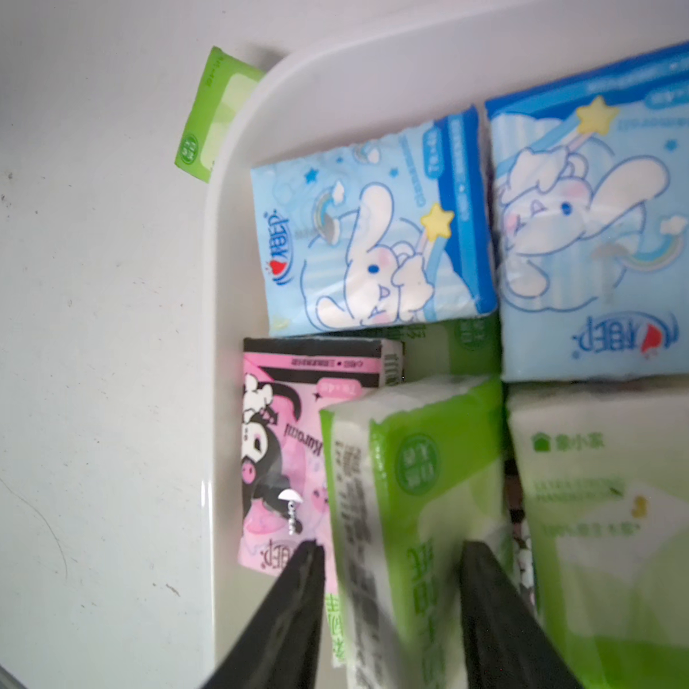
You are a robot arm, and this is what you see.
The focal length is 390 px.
For a straight-on approach to the green pack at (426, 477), what lateral and vertical repositioning does the gripper need first? No need to be exact. Answer in a sentence.
The in-plane displacement between the gripper axis and the green pack amounts to 8 millimeters right and 30 millimeters up.
